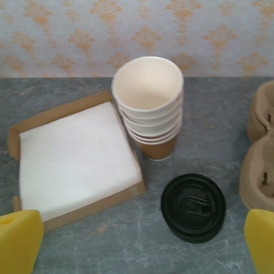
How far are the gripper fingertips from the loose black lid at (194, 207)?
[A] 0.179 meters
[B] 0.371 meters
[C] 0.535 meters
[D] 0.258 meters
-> [D] 0.258 meters
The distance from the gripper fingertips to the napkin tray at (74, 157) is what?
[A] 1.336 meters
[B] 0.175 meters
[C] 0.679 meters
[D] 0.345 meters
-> [D] 0.345 meters
